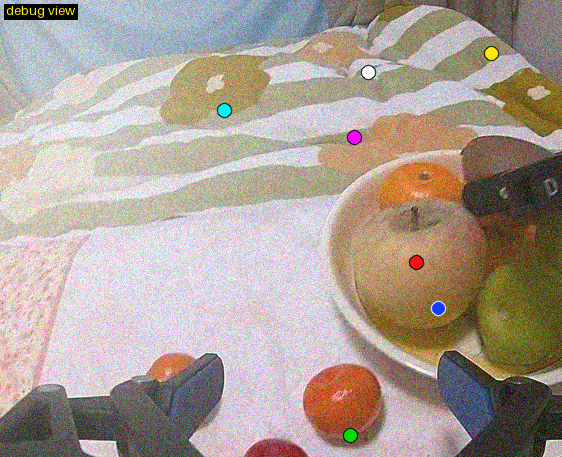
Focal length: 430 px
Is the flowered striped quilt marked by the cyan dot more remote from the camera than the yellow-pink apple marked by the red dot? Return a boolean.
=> true
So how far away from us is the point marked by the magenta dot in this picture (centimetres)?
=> 74 cm
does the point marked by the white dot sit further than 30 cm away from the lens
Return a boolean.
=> true
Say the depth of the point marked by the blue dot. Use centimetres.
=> 20 cm
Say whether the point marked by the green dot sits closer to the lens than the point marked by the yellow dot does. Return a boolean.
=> true
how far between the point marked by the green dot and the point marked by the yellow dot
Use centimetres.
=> 98 cm
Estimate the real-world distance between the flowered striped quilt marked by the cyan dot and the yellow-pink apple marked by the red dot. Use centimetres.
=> 72 cm
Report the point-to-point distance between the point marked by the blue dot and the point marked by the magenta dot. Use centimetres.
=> 58 cm
